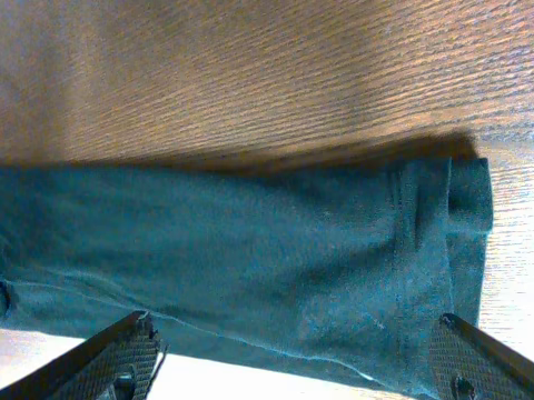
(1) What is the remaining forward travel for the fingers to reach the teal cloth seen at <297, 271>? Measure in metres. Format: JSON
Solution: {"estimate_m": 0.087}
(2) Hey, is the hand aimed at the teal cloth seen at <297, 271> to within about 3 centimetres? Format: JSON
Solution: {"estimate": false}
